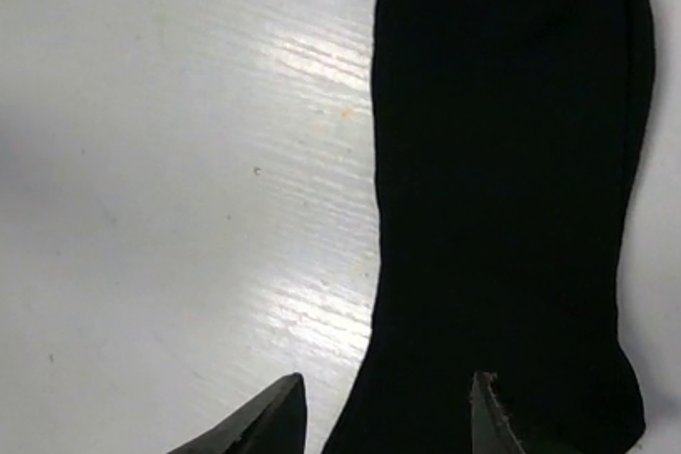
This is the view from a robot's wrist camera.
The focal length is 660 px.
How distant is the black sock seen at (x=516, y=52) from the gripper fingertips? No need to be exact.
5 inches
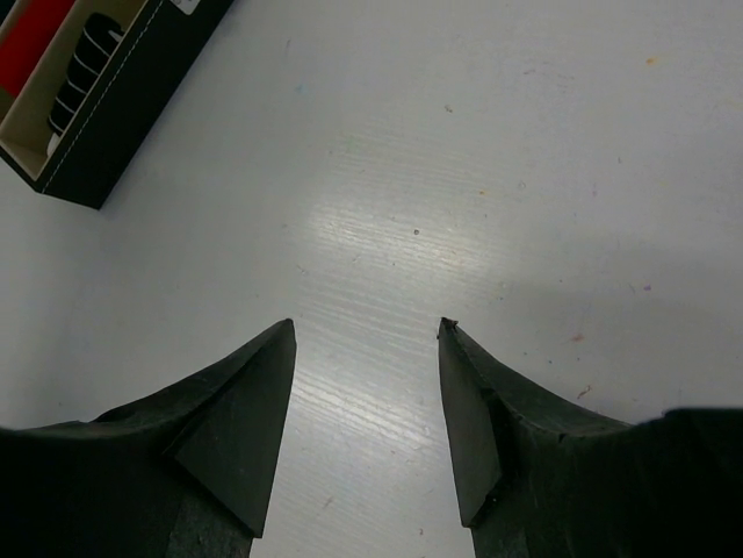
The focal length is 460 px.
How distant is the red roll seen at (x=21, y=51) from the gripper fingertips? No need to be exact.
14 inches
